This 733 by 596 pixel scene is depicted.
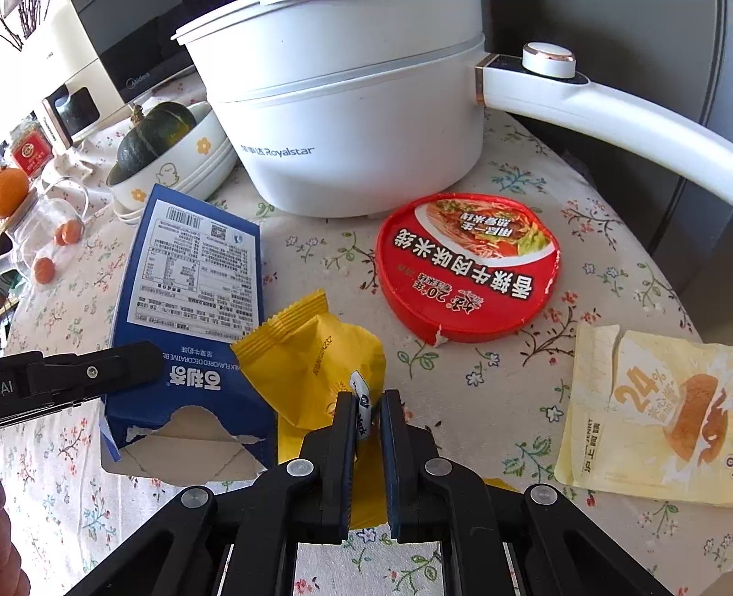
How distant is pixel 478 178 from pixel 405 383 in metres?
0.178

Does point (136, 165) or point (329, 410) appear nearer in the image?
point (329, 410)

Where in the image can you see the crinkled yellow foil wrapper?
[316, 367]

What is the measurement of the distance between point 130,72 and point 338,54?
0.376m

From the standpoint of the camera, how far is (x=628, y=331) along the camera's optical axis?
0.151 metres

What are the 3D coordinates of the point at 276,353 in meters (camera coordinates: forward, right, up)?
(0.116, -0.032, -0.015)

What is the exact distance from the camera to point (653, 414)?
12.5 centimetres

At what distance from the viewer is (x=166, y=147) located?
0.269 meters

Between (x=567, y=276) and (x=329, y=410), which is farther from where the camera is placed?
(x=567, y=276)

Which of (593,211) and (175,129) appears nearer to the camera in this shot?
(593,211)

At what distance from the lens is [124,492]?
0.168 metres

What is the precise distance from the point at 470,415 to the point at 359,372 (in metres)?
0.089

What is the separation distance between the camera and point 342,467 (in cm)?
6.7

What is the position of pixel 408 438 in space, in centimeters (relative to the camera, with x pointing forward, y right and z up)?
(7.6, 0.9, -3.1)

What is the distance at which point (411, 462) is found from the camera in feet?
0.224

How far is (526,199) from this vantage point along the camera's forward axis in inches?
9.23

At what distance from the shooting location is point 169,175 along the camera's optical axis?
0.266 m

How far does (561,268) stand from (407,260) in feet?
0.334
